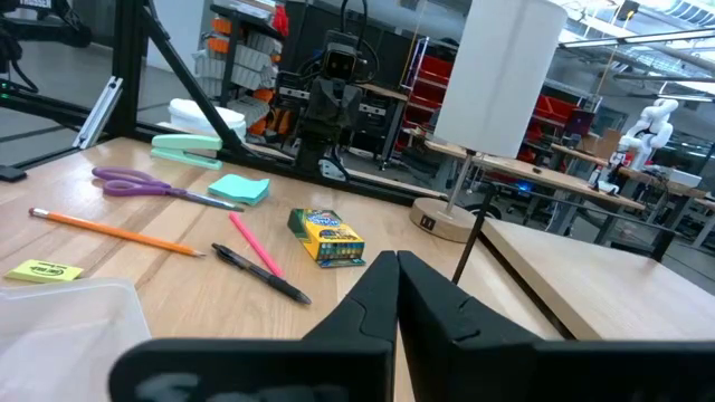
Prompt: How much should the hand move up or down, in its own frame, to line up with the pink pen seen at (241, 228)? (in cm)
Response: Down by 14.6 cm.

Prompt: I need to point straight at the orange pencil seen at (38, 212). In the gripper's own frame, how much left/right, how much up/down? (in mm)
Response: Left by 353 mm and down by 89 mm.

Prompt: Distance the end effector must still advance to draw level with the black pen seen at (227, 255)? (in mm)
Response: 266 mm.

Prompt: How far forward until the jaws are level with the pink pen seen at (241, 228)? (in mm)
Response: 344 mm.

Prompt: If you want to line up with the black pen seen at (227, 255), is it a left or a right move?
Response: Left.

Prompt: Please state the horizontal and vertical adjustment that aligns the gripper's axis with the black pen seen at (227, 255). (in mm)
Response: Left by 160 mm and down by 143 mm.

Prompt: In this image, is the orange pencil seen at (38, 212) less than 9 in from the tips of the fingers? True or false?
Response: False.

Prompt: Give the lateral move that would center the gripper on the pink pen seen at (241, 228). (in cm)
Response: Left by 16.8 cm.

